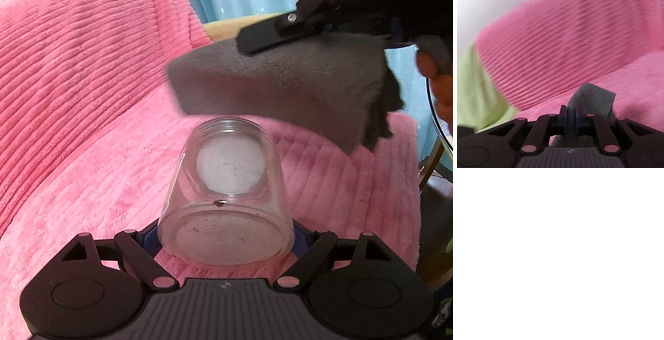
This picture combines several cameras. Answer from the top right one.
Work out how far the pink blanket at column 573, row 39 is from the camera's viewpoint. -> Depth: 49.3 centimeters.
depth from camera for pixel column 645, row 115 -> The depth is 24.8 centimeters.
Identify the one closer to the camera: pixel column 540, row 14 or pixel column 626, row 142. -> Pixel column 626, row 142 is closest.
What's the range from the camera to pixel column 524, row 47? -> The depth is 53.0 centimeters.
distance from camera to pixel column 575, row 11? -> It's about 46.4 centimeters away.
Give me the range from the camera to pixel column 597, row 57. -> Its depth is about 50.5 centimeters.
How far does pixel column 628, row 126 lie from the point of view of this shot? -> Close to 7.3 centimeters.
